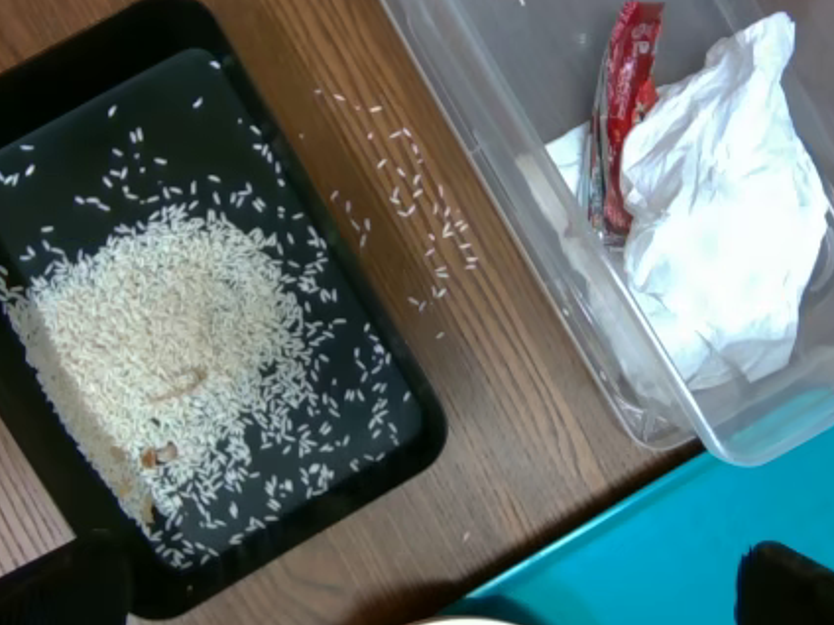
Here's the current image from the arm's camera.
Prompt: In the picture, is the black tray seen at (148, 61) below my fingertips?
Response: no

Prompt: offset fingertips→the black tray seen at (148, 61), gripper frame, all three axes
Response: 156 mm to the left, 58 mm up, 301 mm forward

